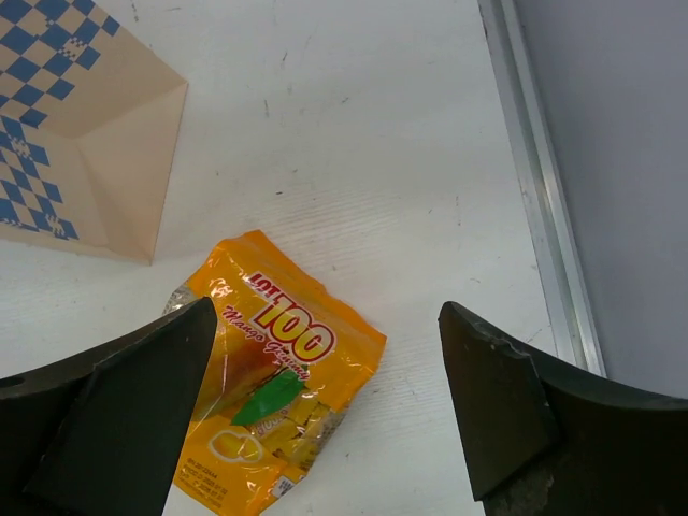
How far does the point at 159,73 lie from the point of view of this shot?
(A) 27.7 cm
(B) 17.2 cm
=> (A) 27.7 cm
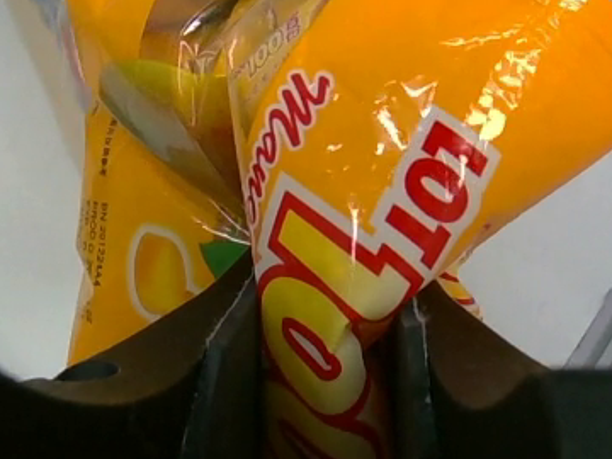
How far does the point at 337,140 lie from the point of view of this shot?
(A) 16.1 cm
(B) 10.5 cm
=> (B) 10.5 cm
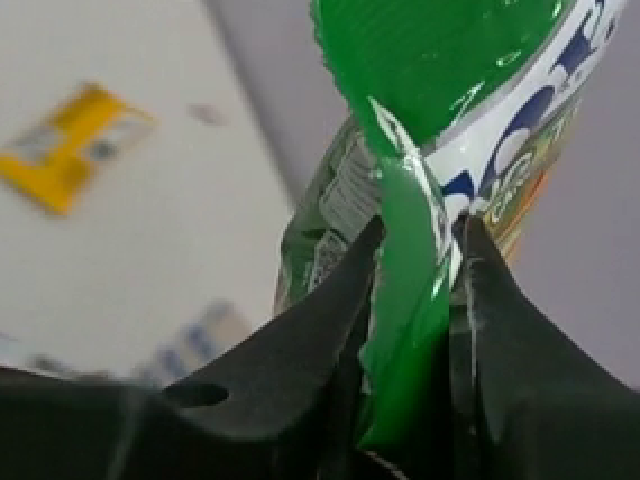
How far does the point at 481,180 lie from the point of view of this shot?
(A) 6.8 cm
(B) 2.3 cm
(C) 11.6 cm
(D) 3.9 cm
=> (C) 11.6 cm
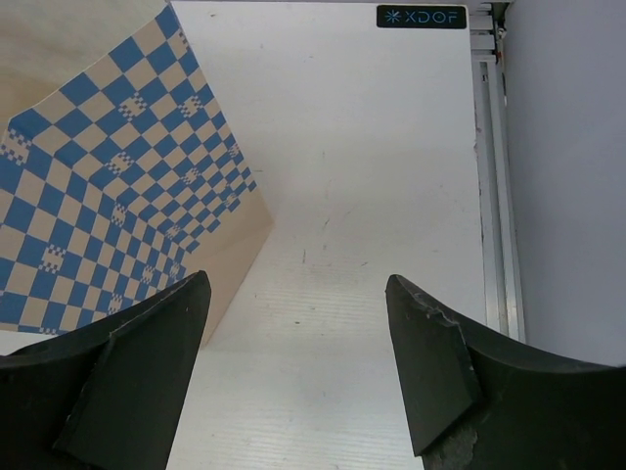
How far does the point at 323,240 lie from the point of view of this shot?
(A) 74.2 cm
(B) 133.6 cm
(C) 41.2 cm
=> (C) 41.2 cm
